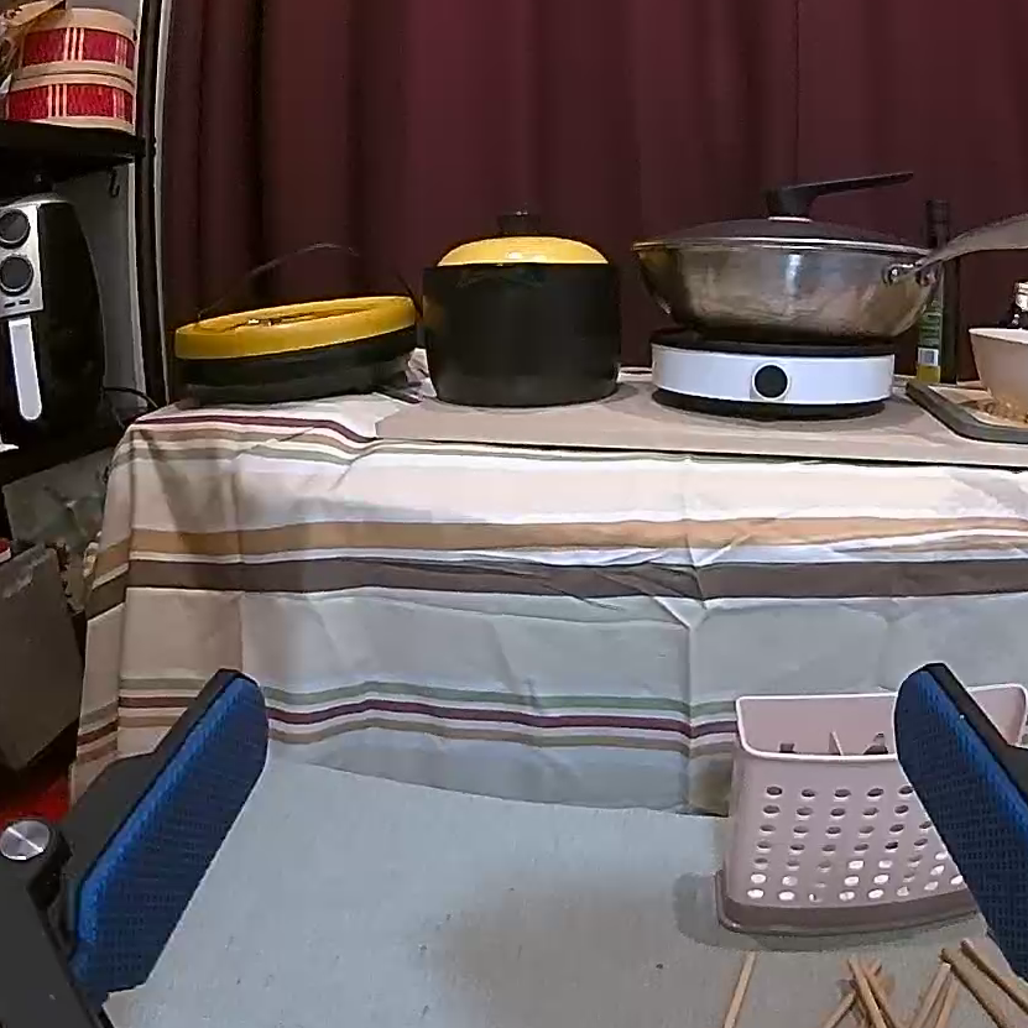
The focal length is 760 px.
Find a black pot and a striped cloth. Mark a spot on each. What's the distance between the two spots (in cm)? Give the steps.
Black pot: pixel (522, 313), depth ≈ 75.2 cm
Striped cloth: pixel (495, 621), depth ≈ 63.5 cm
Difference across the image ≈ 28.4 cm
Depth difference = 75.2 − 63.5 = 11.7 cm
Straight-line distance = √(difference across the image² + depth difference²) = √(28.4² + 11.7²) = 30.7 cm
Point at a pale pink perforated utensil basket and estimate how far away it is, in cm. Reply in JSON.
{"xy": [831, 844], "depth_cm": 38.6}
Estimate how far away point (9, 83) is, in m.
0.675
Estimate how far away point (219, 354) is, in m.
0.749
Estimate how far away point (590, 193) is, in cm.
107.8
